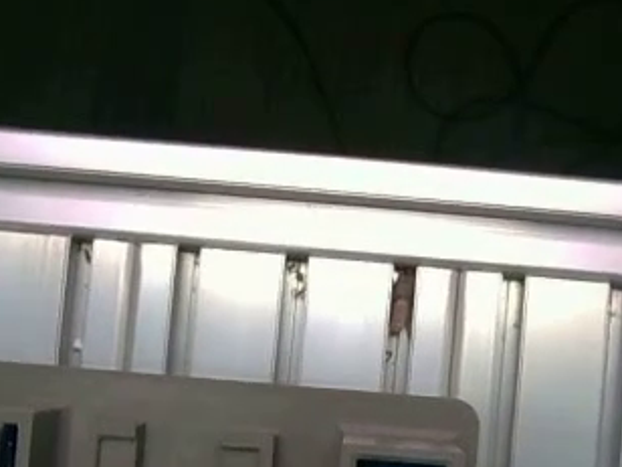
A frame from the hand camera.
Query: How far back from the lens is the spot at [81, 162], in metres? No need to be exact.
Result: 0.31 m
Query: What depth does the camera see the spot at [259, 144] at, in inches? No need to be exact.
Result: 46 in
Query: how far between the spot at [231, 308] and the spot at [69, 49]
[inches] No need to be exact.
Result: 40 in
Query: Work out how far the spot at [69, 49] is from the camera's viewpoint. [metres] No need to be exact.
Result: 1.22 m
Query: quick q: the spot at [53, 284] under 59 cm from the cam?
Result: yep
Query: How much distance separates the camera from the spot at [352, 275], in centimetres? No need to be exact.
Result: 30 cm
